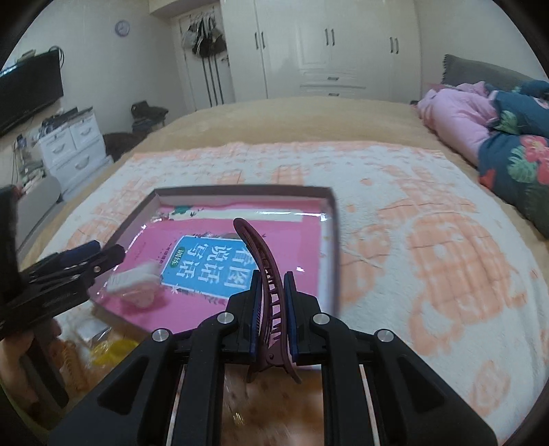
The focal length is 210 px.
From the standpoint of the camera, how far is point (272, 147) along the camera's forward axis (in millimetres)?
486

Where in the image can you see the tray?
(331, 240)

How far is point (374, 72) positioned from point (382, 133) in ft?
6.783

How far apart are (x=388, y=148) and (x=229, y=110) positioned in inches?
39.82

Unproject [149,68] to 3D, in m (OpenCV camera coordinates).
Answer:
(-1.554, -1.989, 1.752)

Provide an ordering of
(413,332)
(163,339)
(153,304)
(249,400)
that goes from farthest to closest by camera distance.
1. (153,304)
2. (413,332)
3. (249,400)
4. (163,339)

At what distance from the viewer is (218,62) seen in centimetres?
226.1

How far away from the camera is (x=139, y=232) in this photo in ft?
0.985

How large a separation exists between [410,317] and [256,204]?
0.250m

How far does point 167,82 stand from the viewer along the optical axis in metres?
2.209

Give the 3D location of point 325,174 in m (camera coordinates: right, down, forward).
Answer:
(0.094, -0.092, 0.361)

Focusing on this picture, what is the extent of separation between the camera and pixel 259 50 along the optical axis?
1.785 m

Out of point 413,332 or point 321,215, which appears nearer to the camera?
point 413,332

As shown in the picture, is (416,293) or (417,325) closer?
(417,325)

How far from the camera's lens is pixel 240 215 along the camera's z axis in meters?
0.303

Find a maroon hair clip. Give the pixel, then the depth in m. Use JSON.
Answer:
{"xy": [263, 261], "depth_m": 0.114}

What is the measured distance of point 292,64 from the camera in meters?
1.881

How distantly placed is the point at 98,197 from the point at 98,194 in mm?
18

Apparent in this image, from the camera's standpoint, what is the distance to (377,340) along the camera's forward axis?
0.208 feet
